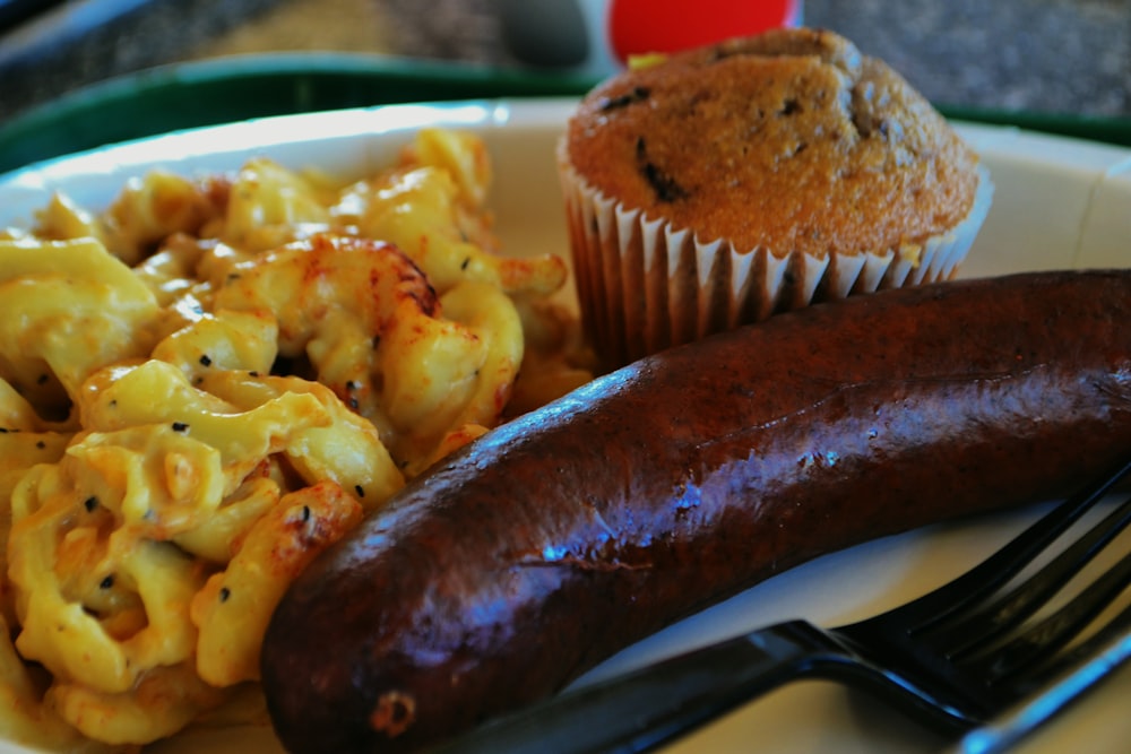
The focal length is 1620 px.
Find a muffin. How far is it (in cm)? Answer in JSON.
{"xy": [758, 188], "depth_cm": 25.4}
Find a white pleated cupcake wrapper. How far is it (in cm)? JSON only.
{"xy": [719, 277], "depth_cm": 25.9}
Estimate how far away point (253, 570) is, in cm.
20.6
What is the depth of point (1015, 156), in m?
0.303
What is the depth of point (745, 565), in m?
0.223
